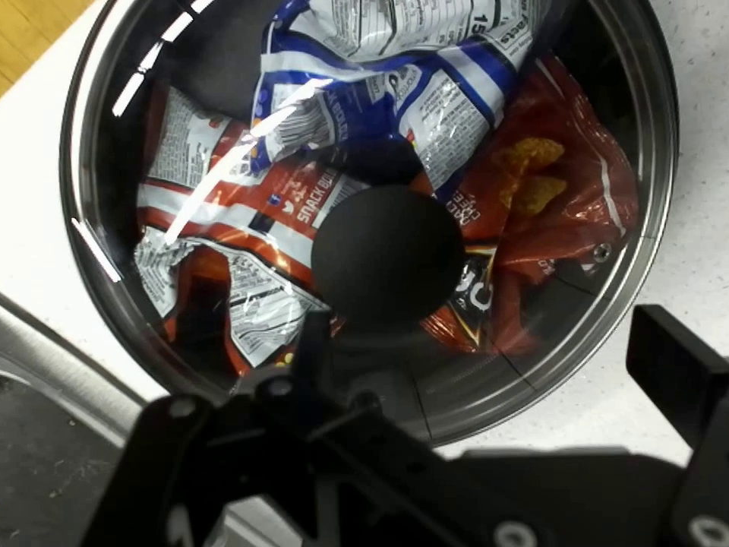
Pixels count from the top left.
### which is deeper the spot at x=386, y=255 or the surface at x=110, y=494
The spot at x=386, y=255 is deeper.

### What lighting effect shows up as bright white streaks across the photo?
Glare from reflected lights

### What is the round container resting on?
The round container is on a white speckled surface.

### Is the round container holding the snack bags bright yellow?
No, the round container is black.

